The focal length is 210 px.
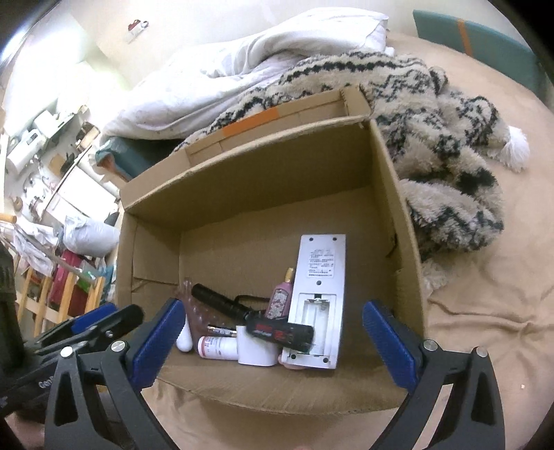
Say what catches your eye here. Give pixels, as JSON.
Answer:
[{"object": "tan bedsheet", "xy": [485, 312]}]

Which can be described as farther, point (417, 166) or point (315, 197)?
point (315, 197)

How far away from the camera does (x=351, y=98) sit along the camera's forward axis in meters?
0.20

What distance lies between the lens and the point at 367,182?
20.3 cm

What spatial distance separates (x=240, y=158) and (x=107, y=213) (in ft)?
9.31

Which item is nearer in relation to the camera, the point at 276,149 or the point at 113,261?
the point at 276,149

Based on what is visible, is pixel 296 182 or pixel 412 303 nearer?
pixel 412 303

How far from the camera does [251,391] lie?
0.429 ft

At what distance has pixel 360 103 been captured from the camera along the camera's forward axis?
127mm

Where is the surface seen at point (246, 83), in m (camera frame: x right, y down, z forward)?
(-0.074, -0.402, 0.439)

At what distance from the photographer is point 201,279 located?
10.61 inches

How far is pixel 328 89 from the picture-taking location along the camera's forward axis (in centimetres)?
28.1

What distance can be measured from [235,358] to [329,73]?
1.441ft

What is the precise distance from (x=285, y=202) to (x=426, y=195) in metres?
0.15

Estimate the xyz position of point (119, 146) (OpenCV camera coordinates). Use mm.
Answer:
(-416, -251, 416)

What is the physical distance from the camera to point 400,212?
0.11 metres

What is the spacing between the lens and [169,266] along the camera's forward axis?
27.7 centimetres

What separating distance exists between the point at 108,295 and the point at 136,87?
1.42 meters
